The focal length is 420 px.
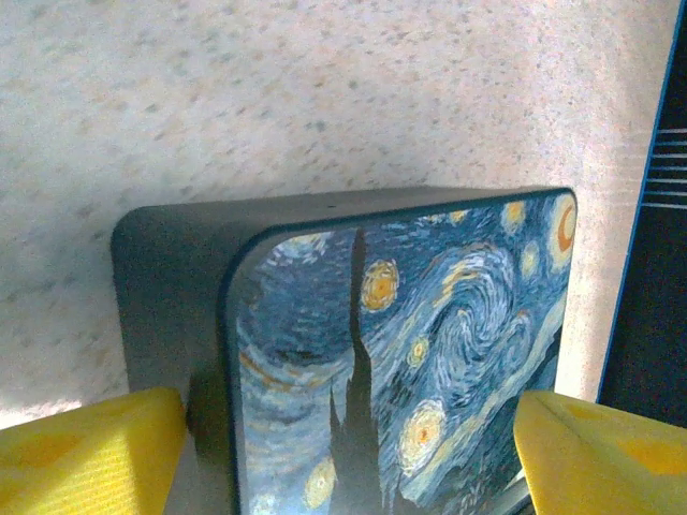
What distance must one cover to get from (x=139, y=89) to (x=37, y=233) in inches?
1.97

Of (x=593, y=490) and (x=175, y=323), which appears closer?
(x=593, y=490)

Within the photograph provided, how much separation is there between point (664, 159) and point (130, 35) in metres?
0.738

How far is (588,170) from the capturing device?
412 mm

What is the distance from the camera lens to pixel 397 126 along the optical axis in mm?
205

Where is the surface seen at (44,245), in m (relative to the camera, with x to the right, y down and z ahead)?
(-0.082, -0.003, 0.113)

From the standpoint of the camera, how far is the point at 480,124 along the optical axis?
25.9 centimetres

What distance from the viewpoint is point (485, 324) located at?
13.9cm

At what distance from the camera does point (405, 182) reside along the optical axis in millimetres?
216

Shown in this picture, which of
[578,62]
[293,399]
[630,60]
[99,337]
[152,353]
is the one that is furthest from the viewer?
[630,60]

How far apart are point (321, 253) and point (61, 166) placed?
8.1cm

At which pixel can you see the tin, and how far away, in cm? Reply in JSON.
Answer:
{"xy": [429, 354], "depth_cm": 11.8}

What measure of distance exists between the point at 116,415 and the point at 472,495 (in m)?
0.134

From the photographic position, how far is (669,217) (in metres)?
0.605

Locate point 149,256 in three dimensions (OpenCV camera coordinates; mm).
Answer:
(-47, 0, 102)

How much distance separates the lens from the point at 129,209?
127 mm

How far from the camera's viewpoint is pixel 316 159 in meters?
0.174

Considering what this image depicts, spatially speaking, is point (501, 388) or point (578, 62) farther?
point (578, 62)
